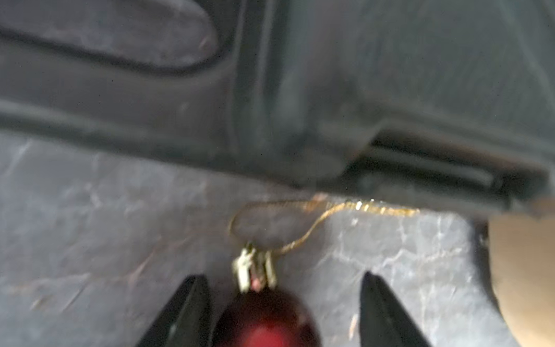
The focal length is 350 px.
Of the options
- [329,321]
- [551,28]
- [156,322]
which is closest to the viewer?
[551,28]

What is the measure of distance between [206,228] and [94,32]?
56 mm

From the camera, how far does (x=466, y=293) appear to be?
0.127m

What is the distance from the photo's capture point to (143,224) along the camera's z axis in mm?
91

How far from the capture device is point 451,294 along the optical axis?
0.410 feet

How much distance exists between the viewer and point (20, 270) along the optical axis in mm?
83

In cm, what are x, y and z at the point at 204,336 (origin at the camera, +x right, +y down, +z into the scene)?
(-1.9, 3.9, 9.6)

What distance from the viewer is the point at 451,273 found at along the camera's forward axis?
0.411ft

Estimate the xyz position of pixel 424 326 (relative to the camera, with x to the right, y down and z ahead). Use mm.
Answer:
(48, 46, 120)

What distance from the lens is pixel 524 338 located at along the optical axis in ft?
0.416

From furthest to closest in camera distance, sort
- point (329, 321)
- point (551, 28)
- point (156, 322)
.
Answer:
point (329, 321)
point (156, 322)
point (551, 28)

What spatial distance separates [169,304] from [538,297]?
11.2cm

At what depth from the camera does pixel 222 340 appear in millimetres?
89

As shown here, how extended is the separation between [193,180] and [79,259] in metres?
0.032

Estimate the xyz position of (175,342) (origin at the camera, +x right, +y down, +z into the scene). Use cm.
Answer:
(-2.1, 3.2, 7.6)

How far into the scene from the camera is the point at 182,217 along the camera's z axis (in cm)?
9.5

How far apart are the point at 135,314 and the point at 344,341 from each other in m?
0.060

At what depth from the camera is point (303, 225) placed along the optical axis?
107 mm

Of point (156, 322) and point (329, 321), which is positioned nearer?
point (156, 322)

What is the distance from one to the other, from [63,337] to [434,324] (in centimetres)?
10.8

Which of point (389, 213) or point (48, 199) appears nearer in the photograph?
point (48, 199)

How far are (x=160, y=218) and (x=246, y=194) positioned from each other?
2.4 centimetres

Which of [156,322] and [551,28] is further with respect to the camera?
[156,322]
